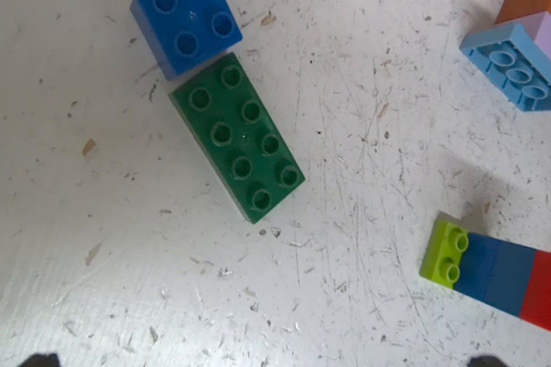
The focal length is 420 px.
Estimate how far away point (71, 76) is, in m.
0.16
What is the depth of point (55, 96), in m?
0.16
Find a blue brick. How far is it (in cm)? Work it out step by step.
Location: (181, 10)
Opposite edges: (145, 40), (226, 1)
Apparent size = sqrt((226 - 145)^2 + (40 - 1)^2) = 90 px
Real size ≈ 3.4 cm
Distance = focal length * real size / apparent size = 420 * 3.4 / 90 = 15.9 cm
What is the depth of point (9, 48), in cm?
15.1
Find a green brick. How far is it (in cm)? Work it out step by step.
Location: (218, 101)
Opposite edges: (209, 158), (271, 120)
Apparent size = sqrt((271 - 209)^2 + (158 - 120)^2) = 73 px
Real size ≈ 3.1 cm
Distance = focal length * real size / apparent size = 420 * 3.1 / 73 = 17.8 cm
